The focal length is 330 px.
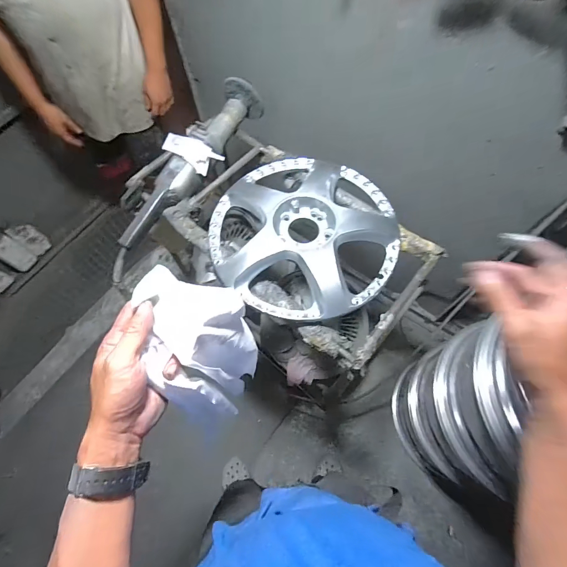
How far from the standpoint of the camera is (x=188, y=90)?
3.715 feet

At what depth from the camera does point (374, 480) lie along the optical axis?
1.16 meters

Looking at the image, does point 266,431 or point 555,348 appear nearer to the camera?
point 555,348

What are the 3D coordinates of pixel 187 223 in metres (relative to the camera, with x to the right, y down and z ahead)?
(-0.237, -0.149, 0.818)

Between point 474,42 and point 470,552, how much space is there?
4.528 ft

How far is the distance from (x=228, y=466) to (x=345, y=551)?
94.9 centimetres

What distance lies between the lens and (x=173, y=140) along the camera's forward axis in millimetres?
807

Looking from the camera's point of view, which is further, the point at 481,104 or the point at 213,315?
the point at 481,104

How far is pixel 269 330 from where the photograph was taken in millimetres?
1159

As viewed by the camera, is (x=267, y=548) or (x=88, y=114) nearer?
(x=267, y=548)

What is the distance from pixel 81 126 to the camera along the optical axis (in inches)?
42.57

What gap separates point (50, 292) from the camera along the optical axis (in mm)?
1529

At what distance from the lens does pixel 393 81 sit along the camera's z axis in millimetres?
749

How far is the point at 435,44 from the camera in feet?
2.17

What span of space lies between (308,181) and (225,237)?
536mm

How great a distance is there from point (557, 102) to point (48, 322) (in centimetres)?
192.1

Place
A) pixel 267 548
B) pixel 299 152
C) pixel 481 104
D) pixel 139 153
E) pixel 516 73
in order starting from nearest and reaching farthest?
pixel 267 548 < pixel 516 73 < pixel 481 104 < pixel 299 152 < pixel 139 153

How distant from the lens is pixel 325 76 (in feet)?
2.71

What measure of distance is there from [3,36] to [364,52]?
964 millimetres

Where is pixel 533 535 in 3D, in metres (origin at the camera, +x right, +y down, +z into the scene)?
(0.240, 0.242, 0.316)

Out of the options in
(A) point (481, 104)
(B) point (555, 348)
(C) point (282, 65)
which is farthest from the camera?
(C) point (282, 65)

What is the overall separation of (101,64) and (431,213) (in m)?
1.03

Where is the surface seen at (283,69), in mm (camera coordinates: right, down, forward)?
(-1, -568, 876)
